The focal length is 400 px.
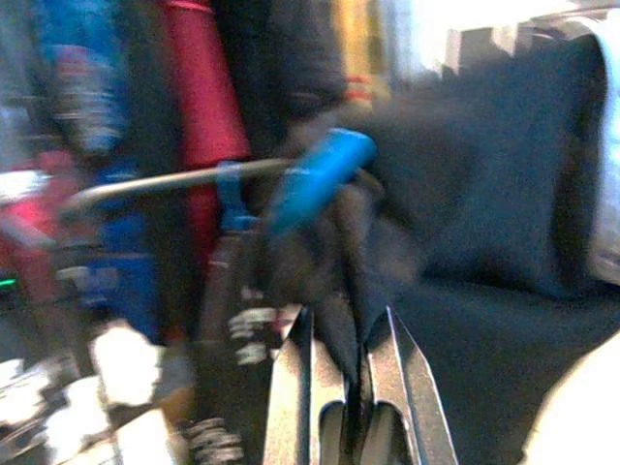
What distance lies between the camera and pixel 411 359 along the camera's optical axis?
0.072 metres

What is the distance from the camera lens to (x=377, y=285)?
3.34 inches

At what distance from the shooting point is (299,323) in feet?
0.261

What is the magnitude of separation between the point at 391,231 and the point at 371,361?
38mm

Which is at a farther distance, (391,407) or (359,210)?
(359,210)

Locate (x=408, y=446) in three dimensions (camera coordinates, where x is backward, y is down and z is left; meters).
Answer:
(-0.068, 0.037, -0.017)

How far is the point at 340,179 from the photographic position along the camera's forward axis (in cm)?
10.2

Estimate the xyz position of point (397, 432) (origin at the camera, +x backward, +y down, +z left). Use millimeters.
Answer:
(-67, 34, -15)

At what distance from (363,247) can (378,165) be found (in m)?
0.030

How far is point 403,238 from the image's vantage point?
0.101 meters

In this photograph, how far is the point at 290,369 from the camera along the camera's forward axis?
7.3cm

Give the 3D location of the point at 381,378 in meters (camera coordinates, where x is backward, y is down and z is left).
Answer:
(-0.071, 0.026, -0.012)

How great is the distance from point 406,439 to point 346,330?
0.072ft

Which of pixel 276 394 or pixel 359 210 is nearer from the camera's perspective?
pixel 276 394

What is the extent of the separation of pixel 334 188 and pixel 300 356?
0.044 metres

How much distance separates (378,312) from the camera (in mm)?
80

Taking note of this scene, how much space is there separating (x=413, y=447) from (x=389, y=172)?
0.223 ft

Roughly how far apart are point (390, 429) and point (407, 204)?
0.190 ft

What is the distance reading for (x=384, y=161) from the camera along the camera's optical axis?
11.0 centimetres

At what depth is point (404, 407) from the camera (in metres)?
0.067
